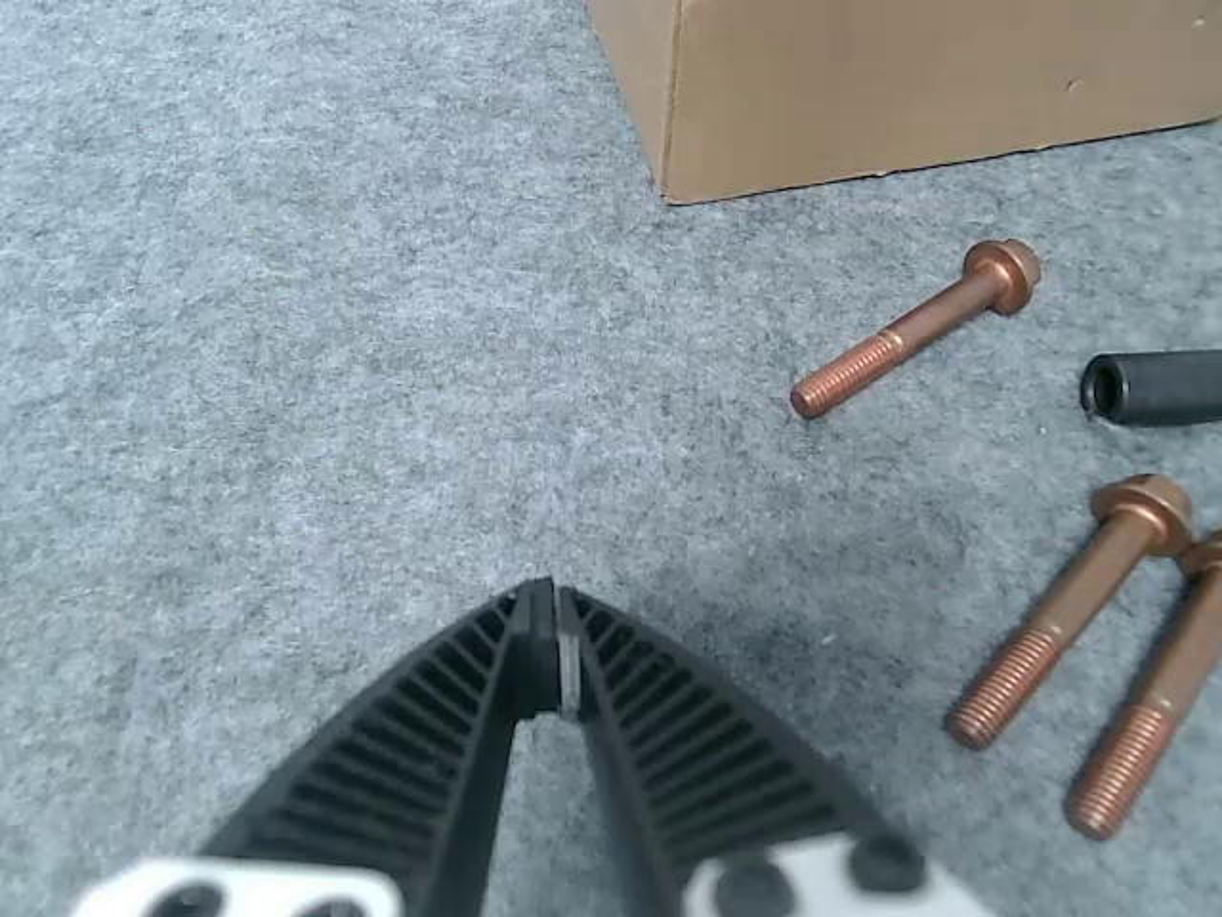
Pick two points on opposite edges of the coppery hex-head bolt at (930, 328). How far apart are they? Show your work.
Real size ≈ 7.2 cm
Endpoints: (819, 415), (1032, 250)
Apparent size = √((1032 - 819)² + (415 - 250)²) = 269 px
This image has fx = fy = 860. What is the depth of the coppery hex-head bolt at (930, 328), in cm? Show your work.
Depth = focal length × real size / apparent size = 860 × 7.2 / 269 = 23.0 cm
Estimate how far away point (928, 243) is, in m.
0.244
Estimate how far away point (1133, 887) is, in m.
0.163
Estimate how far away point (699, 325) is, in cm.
22.8
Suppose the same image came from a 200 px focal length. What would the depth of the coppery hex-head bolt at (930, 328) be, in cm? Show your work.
Depth = focal length × real size / apparent size = 200 × 7.2 / 269 = 5.4 cm
